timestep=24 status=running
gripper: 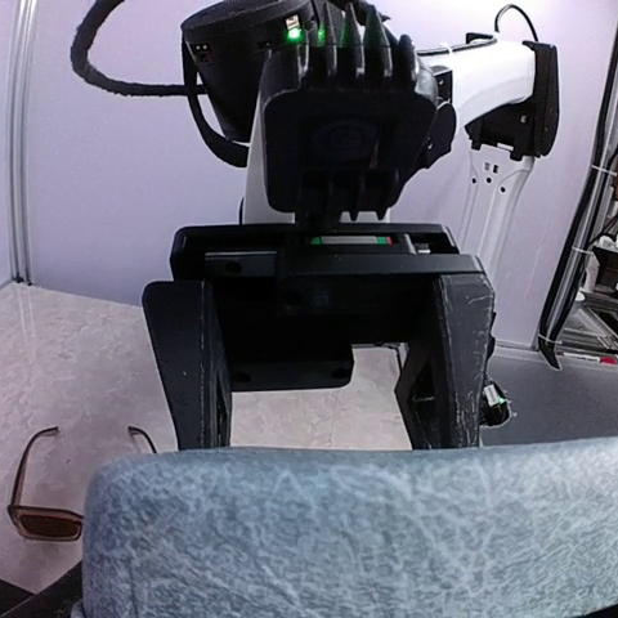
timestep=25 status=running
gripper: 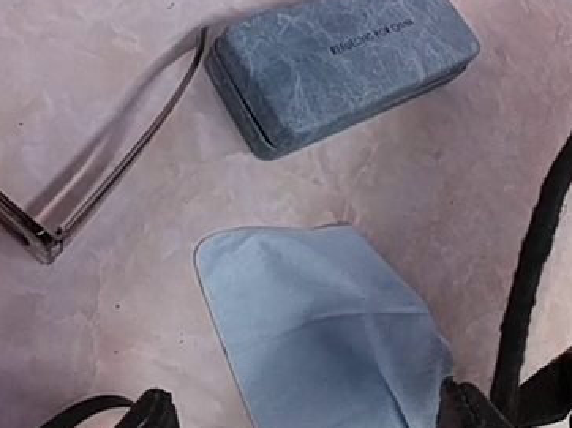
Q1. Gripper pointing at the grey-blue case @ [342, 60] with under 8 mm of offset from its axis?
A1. no

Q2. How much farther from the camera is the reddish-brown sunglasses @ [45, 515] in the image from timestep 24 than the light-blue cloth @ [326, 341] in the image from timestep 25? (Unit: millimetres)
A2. 47 mm

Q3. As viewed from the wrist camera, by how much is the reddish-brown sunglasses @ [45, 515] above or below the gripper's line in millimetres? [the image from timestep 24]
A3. 189 mm down

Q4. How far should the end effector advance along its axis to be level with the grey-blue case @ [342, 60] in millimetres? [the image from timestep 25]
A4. 203 mm

